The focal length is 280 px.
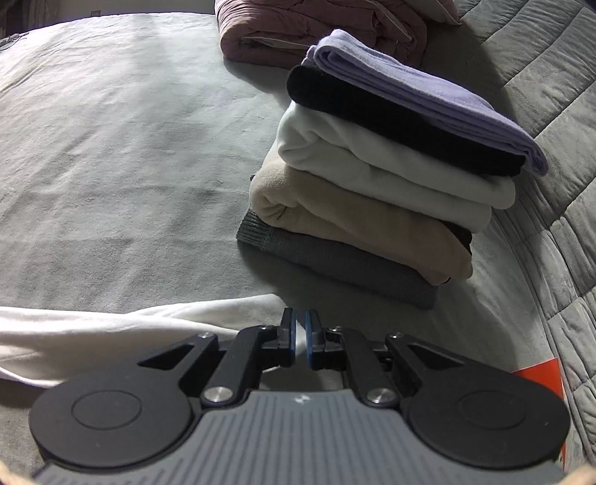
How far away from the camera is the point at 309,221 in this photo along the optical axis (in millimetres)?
207

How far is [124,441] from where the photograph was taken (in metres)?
0.04

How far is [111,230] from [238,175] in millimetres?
135

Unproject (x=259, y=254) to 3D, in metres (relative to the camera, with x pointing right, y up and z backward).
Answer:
(-0.033, -0.005, -0.224)

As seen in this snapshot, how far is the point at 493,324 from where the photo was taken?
265 millimetres

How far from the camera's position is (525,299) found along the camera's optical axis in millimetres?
310

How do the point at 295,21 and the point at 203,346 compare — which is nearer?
the point at 203,346

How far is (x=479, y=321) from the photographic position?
26.1 centimetres

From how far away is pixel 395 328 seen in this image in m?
0.23

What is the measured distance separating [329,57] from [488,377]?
0.15 m

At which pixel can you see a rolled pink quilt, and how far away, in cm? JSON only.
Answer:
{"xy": [320, 29], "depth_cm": 47.1}

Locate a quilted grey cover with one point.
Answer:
[551,111]

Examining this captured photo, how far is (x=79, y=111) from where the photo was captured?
249 mm

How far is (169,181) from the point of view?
23.4cm

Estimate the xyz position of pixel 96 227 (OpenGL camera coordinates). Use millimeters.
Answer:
(-167, 16, -183)

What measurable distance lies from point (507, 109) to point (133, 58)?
0.75m

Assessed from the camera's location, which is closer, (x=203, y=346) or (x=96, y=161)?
(x=203, y=346)

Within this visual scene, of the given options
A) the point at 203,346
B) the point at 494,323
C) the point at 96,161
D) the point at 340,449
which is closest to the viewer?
the point at 340,449

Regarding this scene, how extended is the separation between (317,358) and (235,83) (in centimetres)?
45.6
